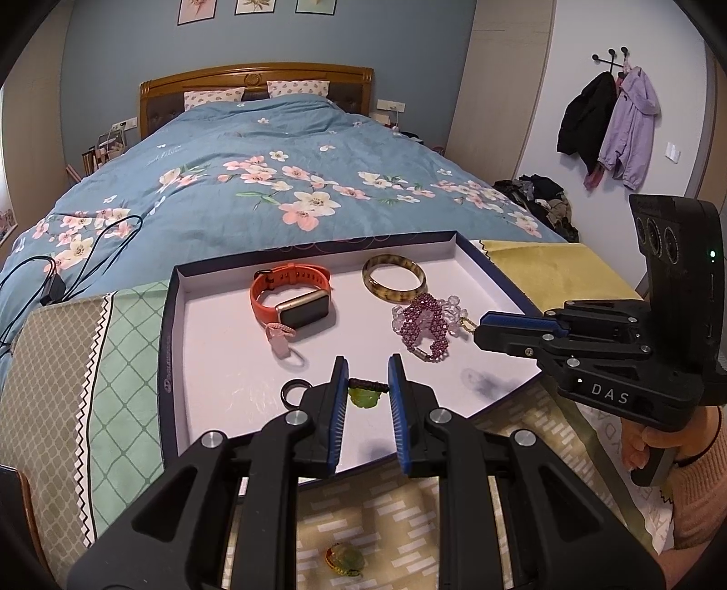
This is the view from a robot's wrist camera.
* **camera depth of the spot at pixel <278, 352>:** 19.1 cm
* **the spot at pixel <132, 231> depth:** 44.3 cm
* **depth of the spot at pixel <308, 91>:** 152.3 cm
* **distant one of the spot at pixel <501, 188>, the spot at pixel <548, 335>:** the spot at pixel <501, 188>
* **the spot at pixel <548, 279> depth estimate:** 33.2 cm
